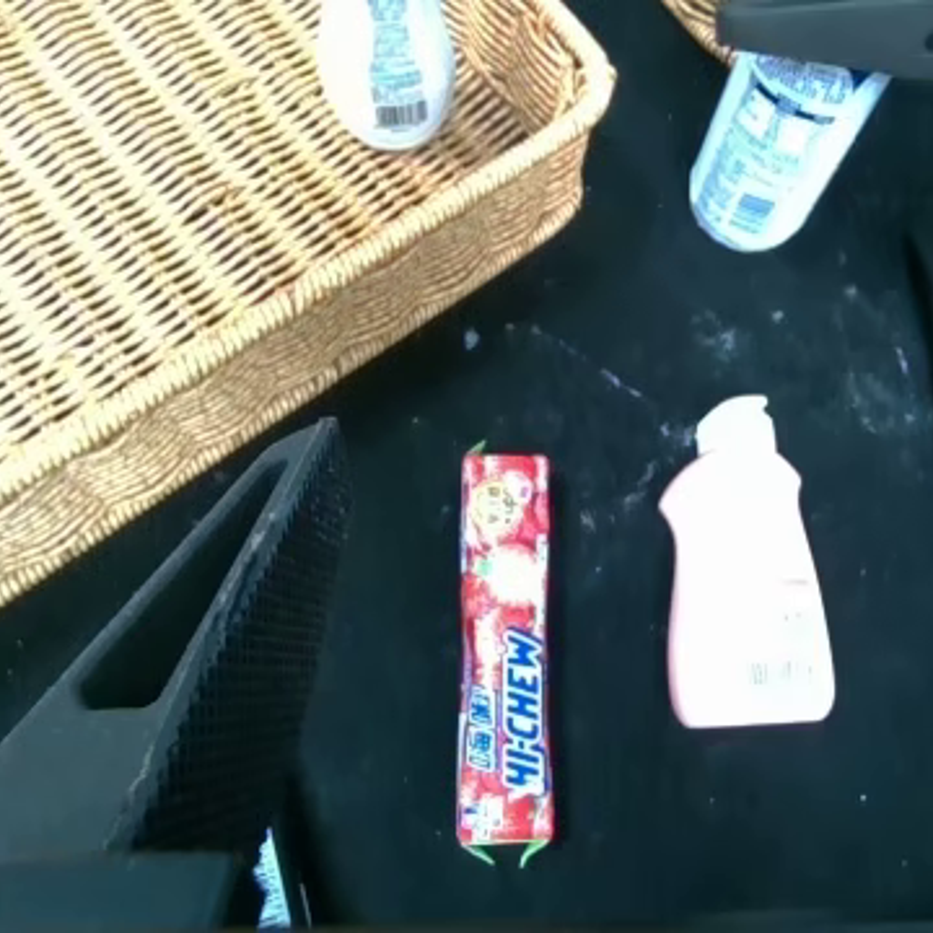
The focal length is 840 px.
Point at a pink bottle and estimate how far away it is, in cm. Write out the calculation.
Pixel: (745, 597)
Opposite edges: (735, 398), (754, 724)
Span in pixels = √((754 − 735)² + (724 − 398)²) = 327 px
Physical span ≈ 11.3 cm
Distance = focal length × physical span ÷ span in pixels = 840 × 11.3 ÷ 327 = 29.0 cm
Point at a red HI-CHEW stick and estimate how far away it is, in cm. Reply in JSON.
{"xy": [509, 646], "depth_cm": 27.1}
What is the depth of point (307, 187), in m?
0.324
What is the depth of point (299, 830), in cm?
26.2
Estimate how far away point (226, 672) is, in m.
0.082
